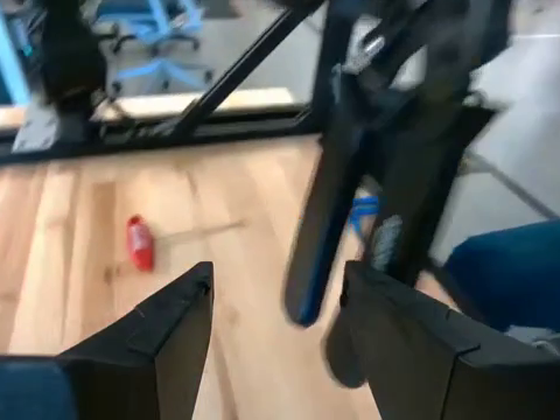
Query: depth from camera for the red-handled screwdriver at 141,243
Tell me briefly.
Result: Looks like 38.1 cm.
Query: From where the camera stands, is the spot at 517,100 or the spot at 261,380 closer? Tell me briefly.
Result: I'd say the spot at 261,380.
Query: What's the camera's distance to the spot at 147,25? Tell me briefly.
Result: Roughly 215.1 cm.
